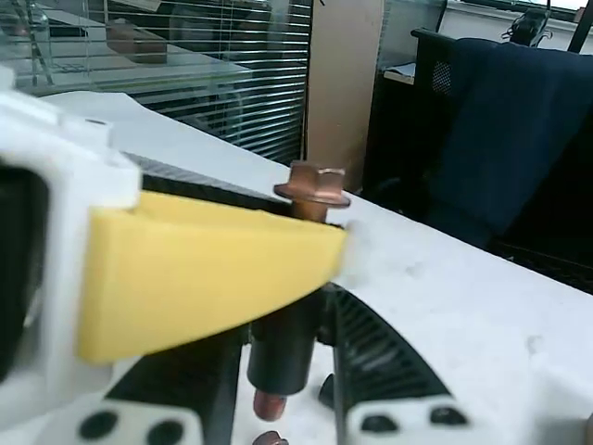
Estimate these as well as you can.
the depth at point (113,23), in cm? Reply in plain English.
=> Point (113,23) appears at a camera distance of 81.8 cm.
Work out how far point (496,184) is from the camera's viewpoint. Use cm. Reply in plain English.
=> The distance between the lens and point (496,184) is 51.2 cm.
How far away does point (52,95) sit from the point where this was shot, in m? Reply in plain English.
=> In camera coordinates, point (52,95) has a depth of 0.735 m.
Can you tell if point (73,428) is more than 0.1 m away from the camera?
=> nope
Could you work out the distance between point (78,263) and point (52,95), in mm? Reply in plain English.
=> A straight line from point (78,263) to point (52,95) would be 817 mm long.
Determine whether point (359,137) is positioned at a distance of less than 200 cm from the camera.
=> yep
